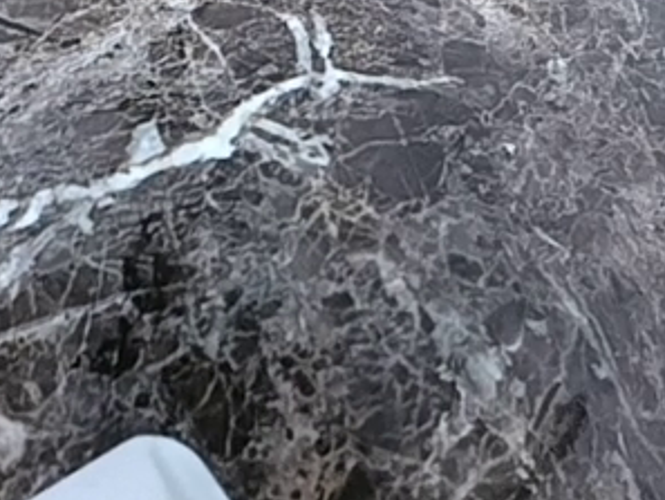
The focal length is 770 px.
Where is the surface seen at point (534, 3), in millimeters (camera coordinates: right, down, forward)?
(76, -96, 280)

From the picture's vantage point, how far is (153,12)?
19.7cm

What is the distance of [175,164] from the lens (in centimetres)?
17.5

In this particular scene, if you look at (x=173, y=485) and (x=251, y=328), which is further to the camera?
(x=251, y=328)

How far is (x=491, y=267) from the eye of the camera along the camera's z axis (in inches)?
7.81

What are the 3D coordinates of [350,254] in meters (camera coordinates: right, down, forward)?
(0.004, 0.001, 0.182)

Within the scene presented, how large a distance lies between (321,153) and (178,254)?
50 mm

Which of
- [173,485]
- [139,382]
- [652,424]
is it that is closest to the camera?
[173,485]

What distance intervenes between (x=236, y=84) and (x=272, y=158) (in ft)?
0.080

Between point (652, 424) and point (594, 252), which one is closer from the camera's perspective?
point (652, 424)

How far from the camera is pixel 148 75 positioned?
7.29 inches

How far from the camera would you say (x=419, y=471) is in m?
0.160

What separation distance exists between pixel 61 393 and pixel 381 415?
68 mm

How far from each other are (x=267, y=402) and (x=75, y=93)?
8.6 cm

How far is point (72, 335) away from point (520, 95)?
164mm

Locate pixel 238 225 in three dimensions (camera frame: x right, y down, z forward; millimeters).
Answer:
(-21, -6, 173)

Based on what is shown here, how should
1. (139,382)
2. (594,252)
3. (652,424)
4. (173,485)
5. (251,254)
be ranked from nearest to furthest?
(173,485)
(139,382)
(251,254)
(652,424)
(594,252)

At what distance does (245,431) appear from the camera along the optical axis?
0.149 metres

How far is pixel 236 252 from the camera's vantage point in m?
0.169

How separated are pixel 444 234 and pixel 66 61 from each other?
105 mm

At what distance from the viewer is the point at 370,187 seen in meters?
0.195

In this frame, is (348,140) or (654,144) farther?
(654,144)

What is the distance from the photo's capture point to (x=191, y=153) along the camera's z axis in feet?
0.585
